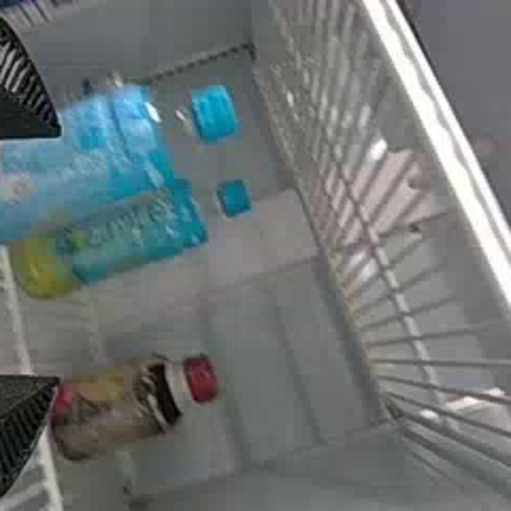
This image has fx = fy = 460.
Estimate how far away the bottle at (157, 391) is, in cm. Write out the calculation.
Physical span ≈ 12.6 cm
Edges: (53, 426), (214, 373)
Span in pixels = √((214 − 53)² + (426 − 373)²) = 169 px
Depth = focal length × physical span / span in pixels = 460 × 12.6 / 169 = 34.3 cm
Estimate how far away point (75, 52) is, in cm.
50.1
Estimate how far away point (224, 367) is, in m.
0.519
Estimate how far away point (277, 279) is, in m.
0.533
